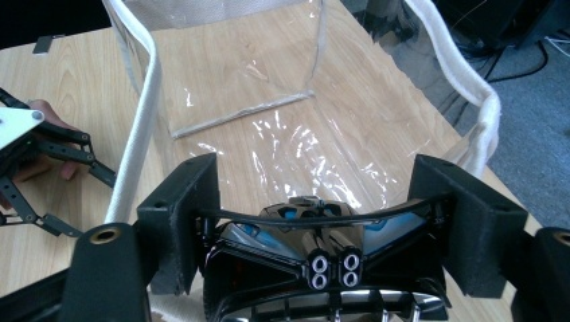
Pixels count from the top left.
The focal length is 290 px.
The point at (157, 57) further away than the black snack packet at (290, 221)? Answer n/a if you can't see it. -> n/a
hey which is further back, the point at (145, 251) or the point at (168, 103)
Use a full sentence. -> For the point at (145, 251) versus the point at (168, 103), the deeper object is the point at (168, 103).
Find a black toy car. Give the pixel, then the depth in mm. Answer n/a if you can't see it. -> (312, 269), 71 mm
